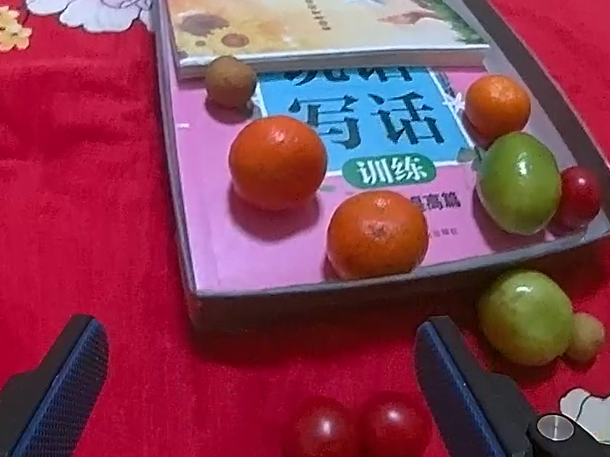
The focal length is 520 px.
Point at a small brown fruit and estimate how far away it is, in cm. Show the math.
Location: (232, 84)
Edges: (205, 75), (254, 91)
Apparent span = sqrt((254 - 205)^2 + (91 - 75)^2) = 52 px
True span ≈ 2.6 cm
Distance from the camera = focal length * true span / apparent span = 520 * 2.6 / 52 = 26.0 cm
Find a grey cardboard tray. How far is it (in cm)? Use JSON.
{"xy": [214, 311], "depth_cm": 18.0}
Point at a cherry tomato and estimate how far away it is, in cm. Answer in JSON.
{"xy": [320, 447], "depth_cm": 16.2}
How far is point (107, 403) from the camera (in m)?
0.173
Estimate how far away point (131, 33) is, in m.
0.301
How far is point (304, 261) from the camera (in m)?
0.217
